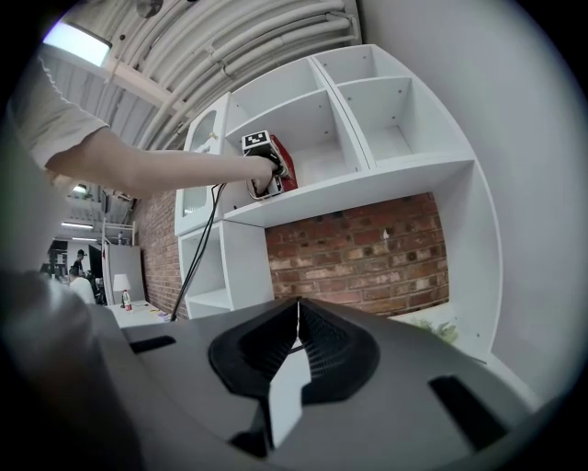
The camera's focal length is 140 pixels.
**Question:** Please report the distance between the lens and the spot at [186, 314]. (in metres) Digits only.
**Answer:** 0.905

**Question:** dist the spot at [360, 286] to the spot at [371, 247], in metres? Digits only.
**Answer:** 0.160

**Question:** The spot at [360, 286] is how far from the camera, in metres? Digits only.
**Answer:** 0.506

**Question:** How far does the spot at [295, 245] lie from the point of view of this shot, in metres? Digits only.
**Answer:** 0.608

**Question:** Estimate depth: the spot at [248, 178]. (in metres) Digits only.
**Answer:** 0.266

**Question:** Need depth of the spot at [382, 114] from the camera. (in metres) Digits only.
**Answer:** 0.380

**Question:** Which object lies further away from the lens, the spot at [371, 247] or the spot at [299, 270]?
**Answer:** spot at [299, 270]

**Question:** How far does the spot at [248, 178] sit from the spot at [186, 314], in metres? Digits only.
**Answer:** 1.347

